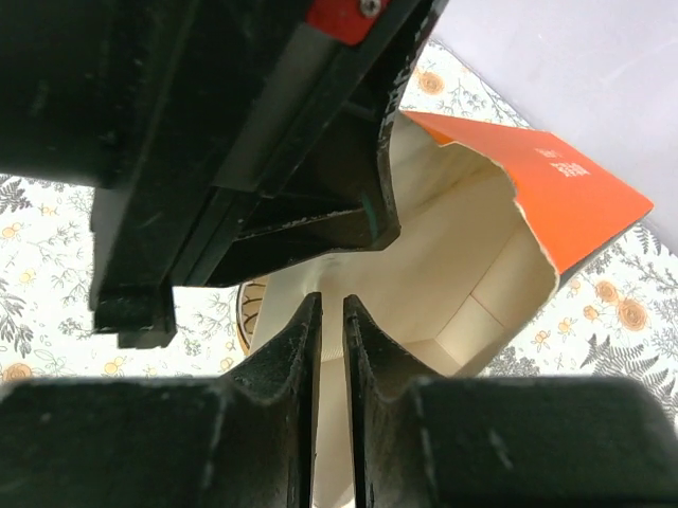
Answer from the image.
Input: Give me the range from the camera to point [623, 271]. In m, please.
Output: 0.538
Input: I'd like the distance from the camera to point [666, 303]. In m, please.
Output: 0.532
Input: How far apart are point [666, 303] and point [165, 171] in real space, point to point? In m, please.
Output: 0.656
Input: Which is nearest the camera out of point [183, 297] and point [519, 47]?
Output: point [183, 297]
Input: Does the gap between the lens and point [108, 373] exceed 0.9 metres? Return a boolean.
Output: False
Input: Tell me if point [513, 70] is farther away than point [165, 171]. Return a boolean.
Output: True
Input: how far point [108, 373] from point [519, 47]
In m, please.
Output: 0.628
